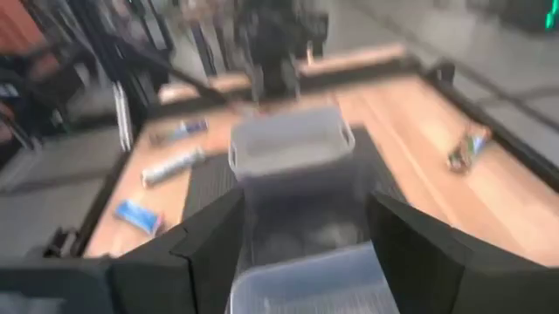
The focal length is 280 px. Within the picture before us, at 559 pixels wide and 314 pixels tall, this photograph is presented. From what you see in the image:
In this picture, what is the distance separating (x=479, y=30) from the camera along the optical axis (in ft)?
10.203

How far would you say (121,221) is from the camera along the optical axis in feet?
1.599

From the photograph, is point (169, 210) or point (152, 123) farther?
point (152, 123)

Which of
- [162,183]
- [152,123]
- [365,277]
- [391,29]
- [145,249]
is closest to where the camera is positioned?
[145,249]

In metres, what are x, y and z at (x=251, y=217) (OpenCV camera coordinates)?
(-0.044, 0.098, 0.451)

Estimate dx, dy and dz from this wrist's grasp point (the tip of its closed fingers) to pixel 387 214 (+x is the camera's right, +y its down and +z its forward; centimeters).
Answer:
(2.2, -0.1, -2.4)

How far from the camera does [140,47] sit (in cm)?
64.2

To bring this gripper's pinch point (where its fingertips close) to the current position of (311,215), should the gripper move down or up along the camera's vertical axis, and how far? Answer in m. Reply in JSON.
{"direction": "down", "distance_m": 0.073}

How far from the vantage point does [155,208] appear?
503mm

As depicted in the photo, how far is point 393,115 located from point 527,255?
1.132 ft

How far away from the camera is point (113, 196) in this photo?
0.543 meters

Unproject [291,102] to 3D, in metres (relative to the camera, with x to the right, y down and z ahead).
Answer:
(0.029, -0.136, 0.722)

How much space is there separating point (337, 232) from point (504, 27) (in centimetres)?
385.0

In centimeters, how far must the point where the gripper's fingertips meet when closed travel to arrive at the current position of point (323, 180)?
33.4

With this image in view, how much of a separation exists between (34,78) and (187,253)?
878 millimetres

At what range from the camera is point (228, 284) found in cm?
8.6

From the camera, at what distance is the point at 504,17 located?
3.087m

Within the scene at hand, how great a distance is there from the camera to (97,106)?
813mm

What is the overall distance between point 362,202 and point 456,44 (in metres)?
3.189

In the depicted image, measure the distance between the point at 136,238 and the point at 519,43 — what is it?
11.986ft

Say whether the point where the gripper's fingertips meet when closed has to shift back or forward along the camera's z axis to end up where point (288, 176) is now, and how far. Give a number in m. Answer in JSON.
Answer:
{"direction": "forward", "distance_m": 0.322}

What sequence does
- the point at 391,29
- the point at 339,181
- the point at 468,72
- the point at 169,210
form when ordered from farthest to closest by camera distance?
1. the point at 391,29
2. the point at 468,72
3. the point at 169,210
4. the point at 339,181

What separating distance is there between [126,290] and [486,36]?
3885mm

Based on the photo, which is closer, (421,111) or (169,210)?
(169,210)

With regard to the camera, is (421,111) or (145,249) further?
(421,111)

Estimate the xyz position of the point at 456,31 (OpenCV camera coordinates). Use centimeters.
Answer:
(194.9, -137.5, 310.6)

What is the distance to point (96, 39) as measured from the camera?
0.617 metres
